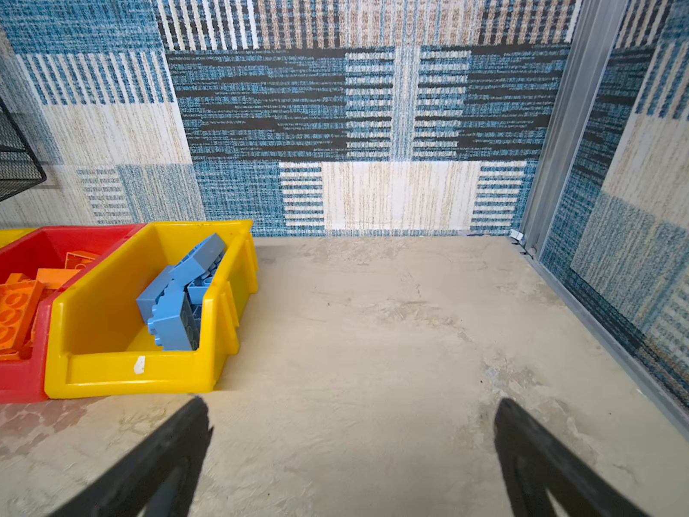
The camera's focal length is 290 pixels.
Measured from the camera, the point at 658,371 is 284 mm away.
The real-world distance between the point at 43,498 and the point at 367,485 is approximately 213 mm.
The point at 175,180 and the point at 209,20 are 228 mm apart.
From where the picture was taken, the point at 367,485 is about 196 mm away.
In camera coordinates, the point at 175,180 has a depth of 495 mm.
